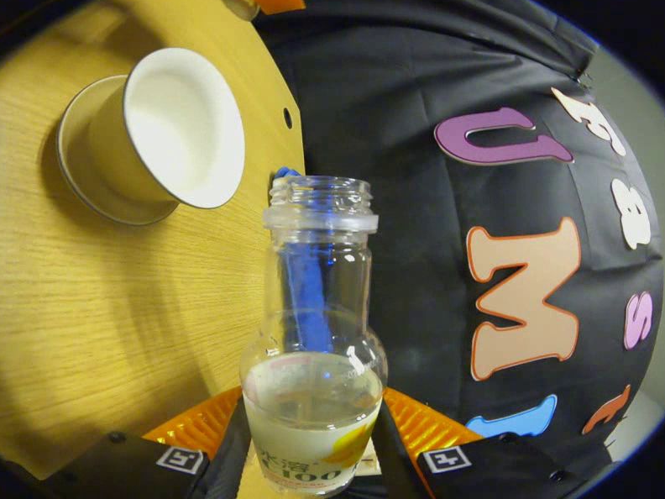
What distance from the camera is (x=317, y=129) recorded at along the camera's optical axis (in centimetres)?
56.0

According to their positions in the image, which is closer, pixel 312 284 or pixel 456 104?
pixel 312 284

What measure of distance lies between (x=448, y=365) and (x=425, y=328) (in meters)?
0.098

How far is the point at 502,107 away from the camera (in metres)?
0.465

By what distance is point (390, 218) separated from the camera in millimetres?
496

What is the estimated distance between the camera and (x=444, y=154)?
488 millimetres

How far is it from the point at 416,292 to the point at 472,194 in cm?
24.1

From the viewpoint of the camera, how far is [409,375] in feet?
1.448

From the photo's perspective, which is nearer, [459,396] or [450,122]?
[459,396]

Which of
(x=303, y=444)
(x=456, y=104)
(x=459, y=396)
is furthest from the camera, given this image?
(x=456, y=104)

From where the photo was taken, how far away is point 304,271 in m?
0.088

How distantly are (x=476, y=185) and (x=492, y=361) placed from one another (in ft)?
1.260

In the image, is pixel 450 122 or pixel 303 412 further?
pixel 450 122

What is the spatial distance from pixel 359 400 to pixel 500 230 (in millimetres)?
482

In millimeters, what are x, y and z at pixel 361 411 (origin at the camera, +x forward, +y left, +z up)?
(85, -12, -69)

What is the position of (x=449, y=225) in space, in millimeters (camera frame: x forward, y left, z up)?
(466, -216, 53)

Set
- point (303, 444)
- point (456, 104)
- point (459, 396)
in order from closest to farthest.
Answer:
point (303, 444) → point (459, 396) → point (456, 104)

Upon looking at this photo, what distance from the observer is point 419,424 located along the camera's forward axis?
89 millimetres

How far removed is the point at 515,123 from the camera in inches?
18.22

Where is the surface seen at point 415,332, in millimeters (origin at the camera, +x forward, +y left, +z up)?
(451, -151, -166)

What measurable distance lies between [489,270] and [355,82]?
20.93 inches

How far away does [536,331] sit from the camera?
1.302ft

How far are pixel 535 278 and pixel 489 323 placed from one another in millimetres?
137
